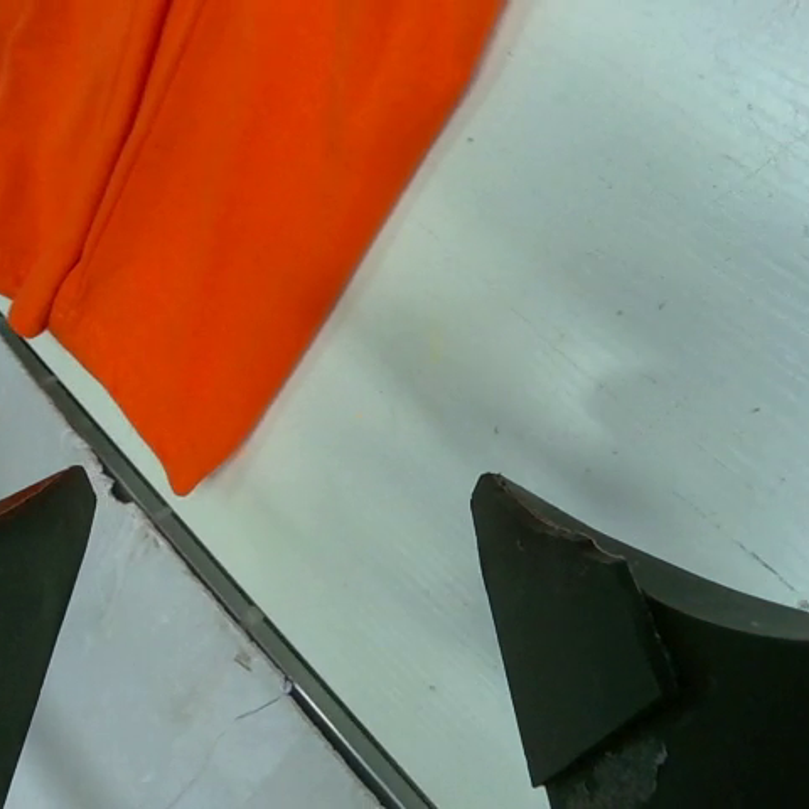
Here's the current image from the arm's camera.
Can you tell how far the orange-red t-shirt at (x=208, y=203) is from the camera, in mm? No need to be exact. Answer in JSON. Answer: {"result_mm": 243}
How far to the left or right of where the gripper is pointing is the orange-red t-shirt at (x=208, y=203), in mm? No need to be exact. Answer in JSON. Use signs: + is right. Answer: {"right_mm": -32}
